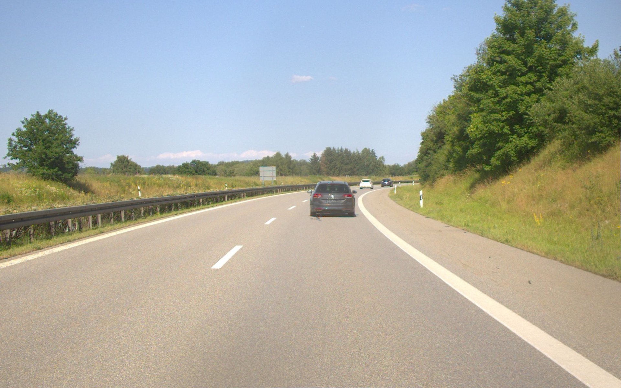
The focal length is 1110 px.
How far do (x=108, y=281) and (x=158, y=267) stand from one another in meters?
2.49

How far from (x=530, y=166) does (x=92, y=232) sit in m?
39.9

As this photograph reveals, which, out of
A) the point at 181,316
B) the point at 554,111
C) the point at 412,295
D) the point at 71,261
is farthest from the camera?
the point at 554,111

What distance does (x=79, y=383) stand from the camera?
8226 mm

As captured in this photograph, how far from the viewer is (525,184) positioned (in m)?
53.4

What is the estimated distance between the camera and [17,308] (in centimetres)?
1273

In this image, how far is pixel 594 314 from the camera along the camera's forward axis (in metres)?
12.4

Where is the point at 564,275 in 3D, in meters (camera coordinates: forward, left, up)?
(17.37, -4.01, -1.34)

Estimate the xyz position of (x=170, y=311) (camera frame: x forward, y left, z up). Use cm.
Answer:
(1253, 156, -137)

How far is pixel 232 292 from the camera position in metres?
14.6

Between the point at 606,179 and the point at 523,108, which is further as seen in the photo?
the point at 523,108

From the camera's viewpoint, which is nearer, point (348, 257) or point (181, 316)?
point (181, 316)

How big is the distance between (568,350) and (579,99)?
39.6 metres

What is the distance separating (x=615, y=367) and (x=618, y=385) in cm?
50

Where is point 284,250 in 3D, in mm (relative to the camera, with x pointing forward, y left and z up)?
(22683, 486, -1231)

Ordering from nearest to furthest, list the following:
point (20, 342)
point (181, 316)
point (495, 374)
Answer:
point (495, 374)
point (20, 342)
point (181, 316)

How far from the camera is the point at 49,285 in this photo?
50.5 feet

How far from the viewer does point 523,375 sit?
28.3 ft

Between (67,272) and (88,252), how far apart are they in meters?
4.54

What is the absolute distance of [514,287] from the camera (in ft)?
50.8

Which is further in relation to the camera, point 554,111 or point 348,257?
point 554,111

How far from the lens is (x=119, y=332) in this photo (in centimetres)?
1076

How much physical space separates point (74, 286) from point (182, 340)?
17.5ft
